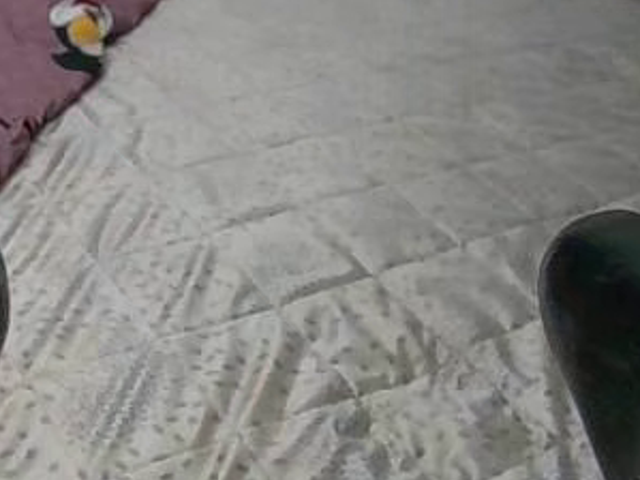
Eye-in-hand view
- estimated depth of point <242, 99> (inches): 34.8
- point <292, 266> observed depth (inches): 27.0
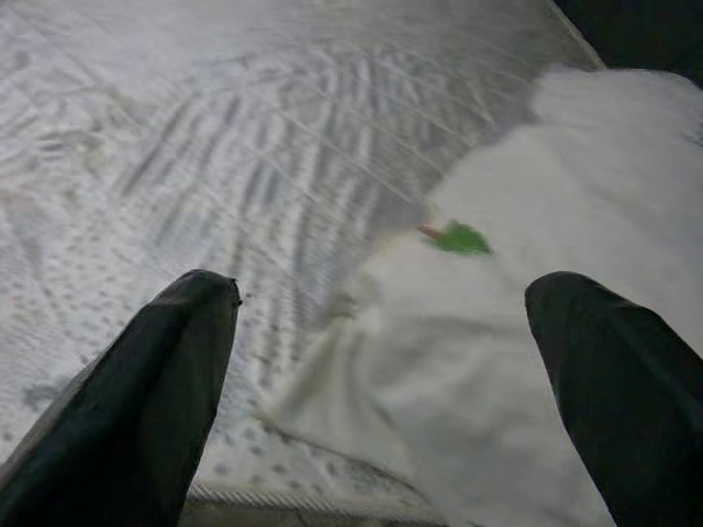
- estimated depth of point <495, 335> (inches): 11.3
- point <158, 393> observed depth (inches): 2.5
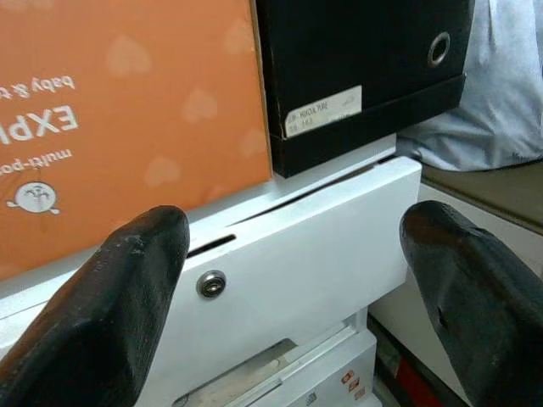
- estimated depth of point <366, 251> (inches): 12.9
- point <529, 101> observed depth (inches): 12.4
